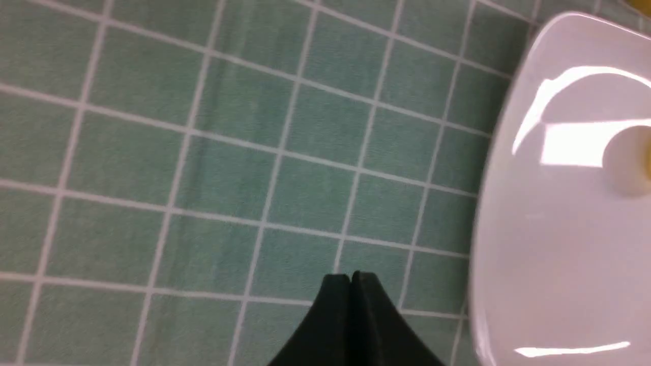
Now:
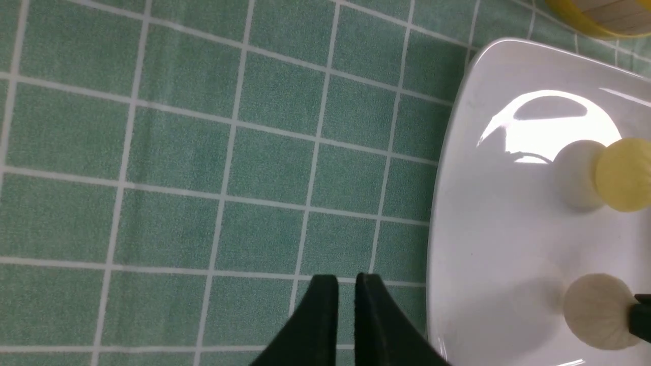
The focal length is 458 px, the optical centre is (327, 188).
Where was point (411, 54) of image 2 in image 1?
[473, 25]
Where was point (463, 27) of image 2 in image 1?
[526, 2]
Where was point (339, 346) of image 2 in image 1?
hidden
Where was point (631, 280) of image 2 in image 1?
out of view
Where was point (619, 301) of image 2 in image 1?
out of view
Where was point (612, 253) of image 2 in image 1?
out of view
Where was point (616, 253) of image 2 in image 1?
out of view
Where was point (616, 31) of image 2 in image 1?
out of view
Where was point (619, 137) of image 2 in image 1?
out of view
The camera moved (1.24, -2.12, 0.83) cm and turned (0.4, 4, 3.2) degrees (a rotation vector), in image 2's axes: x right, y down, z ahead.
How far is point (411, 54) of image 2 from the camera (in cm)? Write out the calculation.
Same point in image 1: (473, 25)
Lens distortion: small
Corrected for the turn = (473, 25) rotated by (-0.4, -4, -3.2) degrees = (429, 25)
Parallax in y = 25 - 54 = -29 px
Pixels from centre = 25 - 188 = -163 px
Depth = (focal length × move down - pixels from centre × move ahead) / parallax = (458 × (-2.12) - (-163) × 0.83) / (-29) = (-970.96 - (-135.29)) / (-29) = -835.67 / (-29) = 28.8 cm
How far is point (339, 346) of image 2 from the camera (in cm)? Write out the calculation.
Same point in image 1: hidden, so can't triangulate
Estimated depth ≈ 27.2 cm
